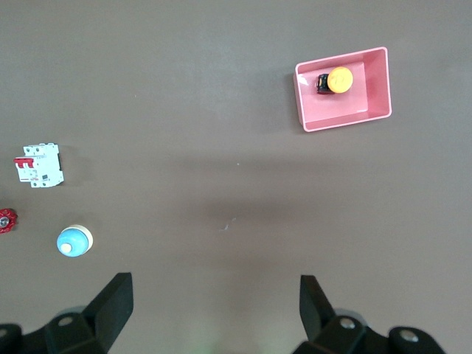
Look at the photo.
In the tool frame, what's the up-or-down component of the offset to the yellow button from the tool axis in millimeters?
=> 182 mm up
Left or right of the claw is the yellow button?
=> Right
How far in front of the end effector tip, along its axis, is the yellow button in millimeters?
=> 297 mm
